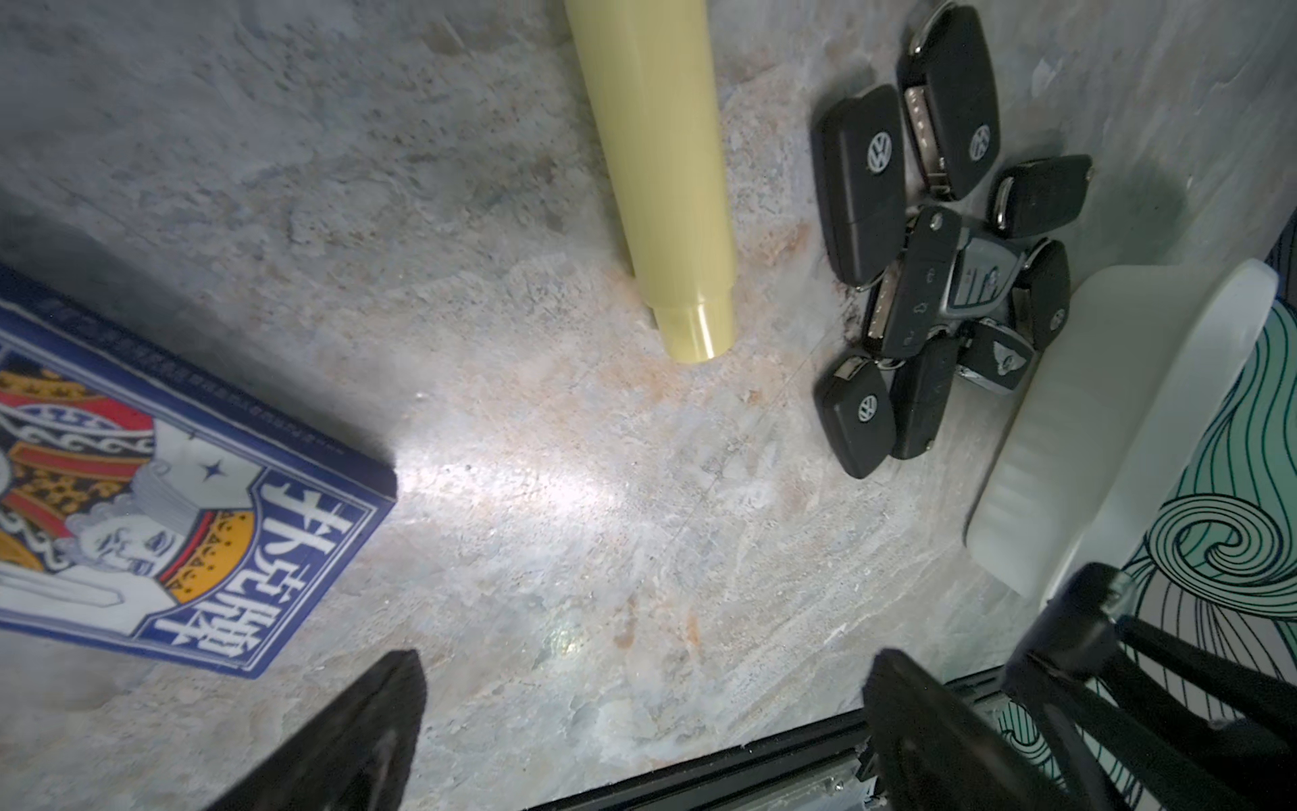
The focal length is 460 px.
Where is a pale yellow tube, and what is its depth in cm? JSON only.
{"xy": [642, 40], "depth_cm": 10.2}
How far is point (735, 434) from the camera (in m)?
0.202
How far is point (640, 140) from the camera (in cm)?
11.2
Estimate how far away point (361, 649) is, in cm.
15.2
